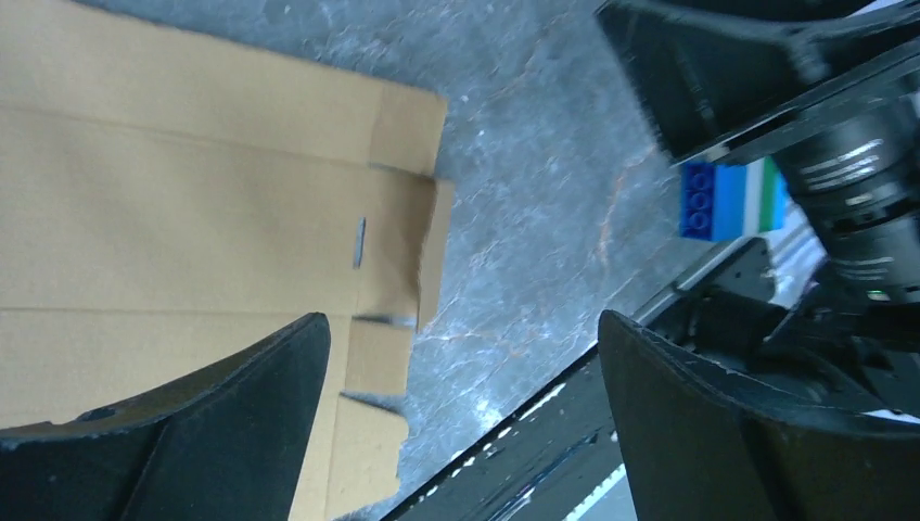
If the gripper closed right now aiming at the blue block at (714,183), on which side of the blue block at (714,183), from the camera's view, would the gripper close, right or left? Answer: left
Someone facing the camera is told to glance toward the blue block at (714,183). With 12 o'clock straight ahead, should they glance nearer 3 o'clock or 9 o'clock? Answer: 9 o'clock
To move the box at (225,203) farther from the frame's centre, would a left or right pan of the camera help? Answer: right
